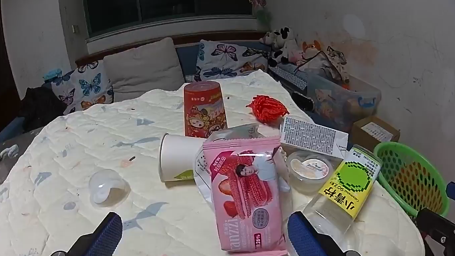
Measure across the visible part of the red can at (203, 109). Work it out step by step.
True size ~ 6.1 cm
Edges: (184, 110), (224, 108)
Size in the image = sqrt((224 - 184)**2 + (110 - 108)**2) = 40 px
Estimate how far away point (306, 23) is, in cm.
123.1
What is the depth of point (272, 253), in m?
0.188
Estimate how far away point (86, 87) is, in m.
1.425
